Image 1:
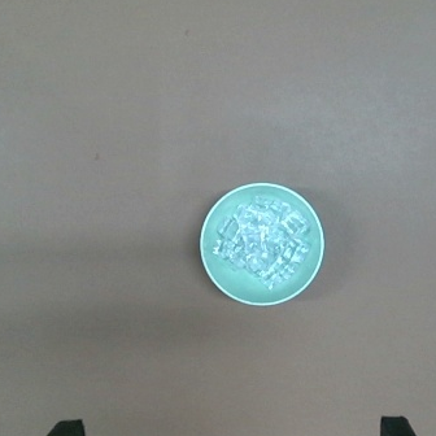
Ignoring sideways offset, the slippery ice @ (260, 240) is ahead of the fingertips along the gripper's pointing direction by 415 mm.
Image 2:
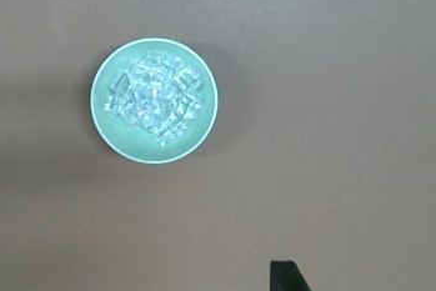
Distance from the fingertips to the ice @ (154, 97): 380 mm.
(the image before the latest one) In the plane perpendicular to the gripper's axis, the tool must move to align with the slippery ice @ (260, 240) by 8 mm to the right and 16 mm up.
